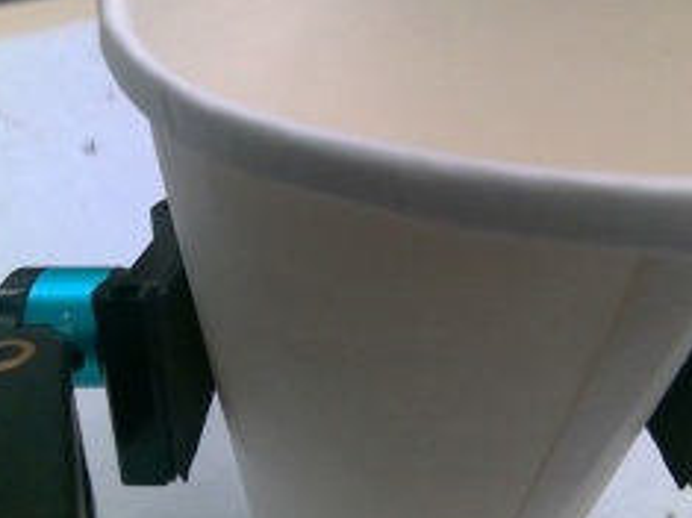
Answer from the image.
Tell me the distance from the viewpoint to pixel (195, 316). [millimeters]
Approximately 85mm
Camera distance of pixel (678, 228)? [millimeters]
Approximately 41mm
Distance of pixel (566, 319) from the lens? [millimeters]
Approximately 49mm
